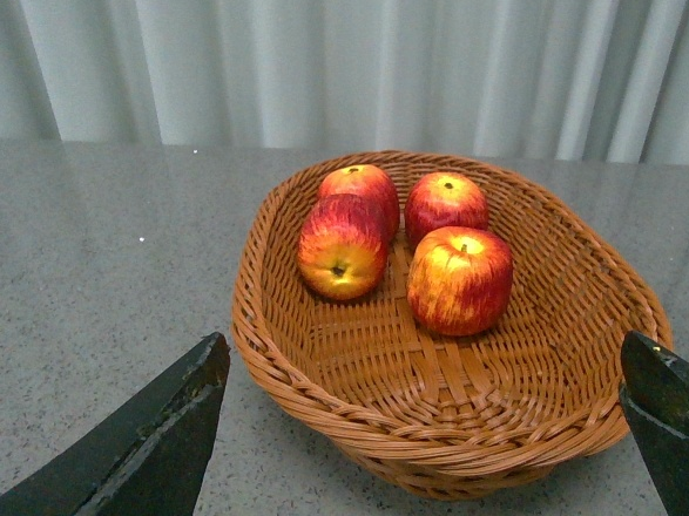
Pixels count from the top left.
How far does the hand need to go straight ahead to be even with the red-and-yellow apple at (460, 278)? No need to be exact. Answer in a sentence. -> It's 15 cm.
What planar move lines the claw up with the apple basket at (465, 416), no forward motion? No need to be exact. Answer in a sentence. -> Shift it 4 cm right and 14 cm down.
How far ahead, along the approach direction, is the apple basket from the gripper fingers? No need to be exact. Tell me briefly. -> Roughly 10 cm.
Left or right of the claw is the red-and-yellow apple at (460, 278)? Answer in a sentence. -> For the red-and-yellow apple at (460, 278), it's right.
